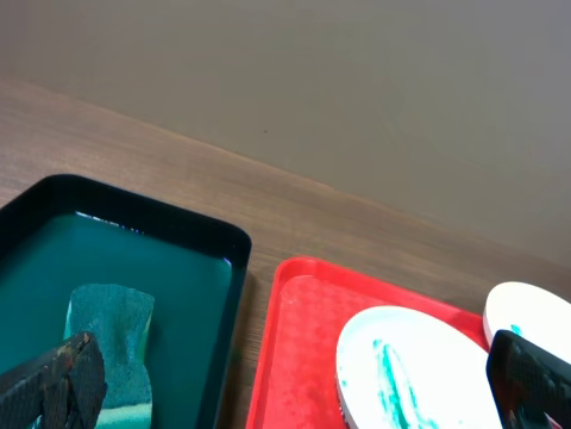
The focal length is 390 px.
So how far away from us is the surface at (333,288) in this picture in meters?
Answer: around 0.404 m
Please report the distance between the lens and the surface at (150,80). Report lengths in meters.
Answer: around 0.558 m
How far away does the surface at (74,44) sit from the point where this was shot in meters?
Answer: around 0.537 m
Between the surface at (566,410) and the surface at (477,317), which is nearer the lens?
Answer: the surface at (566,410)
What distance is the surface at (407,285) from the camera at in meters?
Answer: around 0.465 m
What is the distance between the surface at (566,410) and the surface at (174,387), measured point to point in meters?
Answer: around 0.242 m
